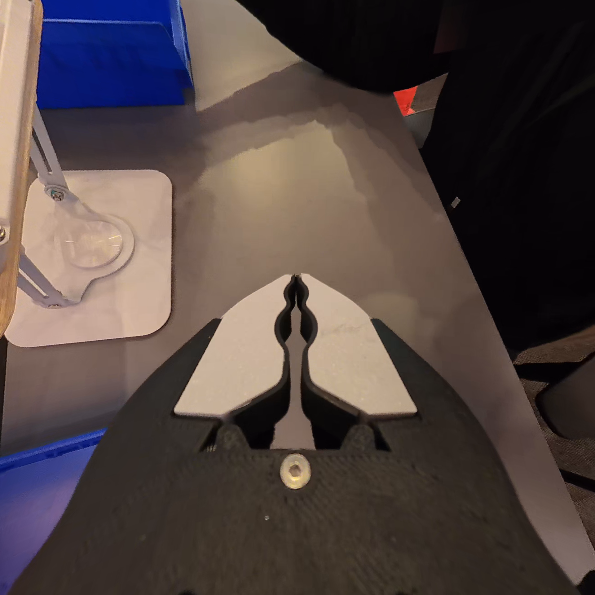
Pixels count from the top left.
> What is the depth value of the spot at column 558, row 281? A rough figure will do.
0.31 m
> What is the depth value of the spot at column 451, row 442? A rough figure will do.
0.06 m
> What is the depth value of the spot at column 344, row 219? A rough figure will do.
0.36 m
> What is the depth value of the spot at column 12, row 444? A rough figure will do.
0.24 m
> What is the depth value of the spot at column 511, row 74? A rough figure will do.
0.28 m
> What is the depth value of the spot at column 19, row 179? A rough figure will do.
0.14 m
